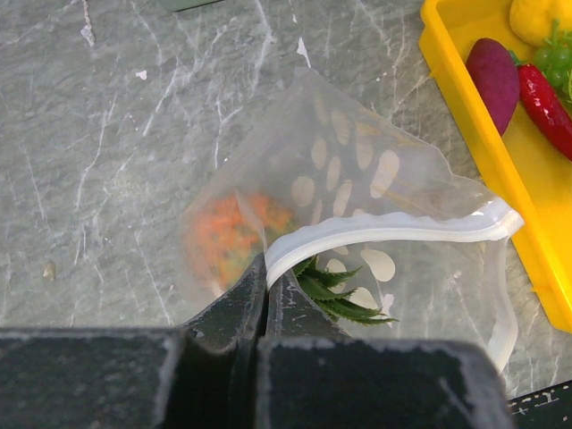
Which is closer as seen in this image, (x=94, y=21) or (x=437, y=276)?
(x=437, y=276)

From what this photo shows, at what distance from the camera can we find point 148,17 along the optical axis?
1.416 feet

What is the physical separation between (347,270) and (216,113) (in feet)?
0.711

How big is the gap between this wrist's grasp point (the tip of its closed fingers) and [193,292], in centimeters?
26.2

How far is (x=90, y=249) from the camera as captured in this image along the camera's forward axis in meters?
0.392

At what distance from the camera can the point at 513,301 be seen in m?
0.395

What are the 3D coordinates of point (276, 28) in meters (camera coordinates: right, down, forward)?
(-0.011, -0.210, 0.434)

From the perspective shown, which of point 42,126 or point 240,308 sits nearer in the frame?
point 240,308

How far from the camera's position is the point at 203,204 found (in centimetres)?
40.2

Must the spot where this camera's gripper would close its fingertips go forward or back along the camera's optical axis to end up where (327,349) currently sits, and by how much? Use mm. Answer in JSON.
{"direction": "back", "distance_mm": 116}

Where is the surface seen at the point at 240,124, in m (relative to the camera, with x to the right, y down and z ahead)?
(-0.049, -0.096, 0.416)

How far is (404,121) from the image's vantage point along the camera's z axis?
1.383 ft

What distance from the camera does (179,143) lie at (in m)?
0.411

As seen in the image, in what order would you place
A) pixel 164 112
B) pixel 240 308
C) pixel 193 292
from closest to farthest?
1. pixel 240 308
2. pixel 193 292
3. pixel 164 112

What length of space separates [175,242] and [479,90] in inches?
13.66

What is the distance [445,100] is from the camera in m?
0.421

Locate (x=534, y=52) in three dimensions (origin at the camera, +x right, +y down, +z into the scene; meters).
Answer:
(0.282, -0.184, 0.432)

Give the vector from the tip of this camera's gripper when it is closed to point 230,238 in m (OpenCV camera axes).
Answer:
(-0.049, 0.005, 0.226)

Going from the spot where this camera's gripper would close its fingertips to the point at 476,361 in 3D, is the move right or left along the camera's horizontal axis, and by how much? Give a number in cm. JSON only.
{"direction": "right", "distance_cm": 2.1}

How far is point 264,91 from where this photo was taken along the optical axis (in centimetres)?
42.3

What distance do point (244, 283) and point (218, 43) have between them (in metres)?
0.388

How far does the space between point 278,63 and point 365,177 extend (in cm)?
15.9

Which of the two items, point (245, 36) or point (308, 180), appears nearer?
point (308, 180)

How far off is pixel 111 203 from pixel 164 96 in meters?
0.128

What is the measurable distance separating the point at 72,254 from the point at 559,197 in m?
0.518

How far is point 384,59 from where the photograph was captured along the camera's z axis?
0.432 meters

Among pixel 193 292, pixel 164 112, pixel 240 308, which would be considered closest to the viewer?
pixel 240 308
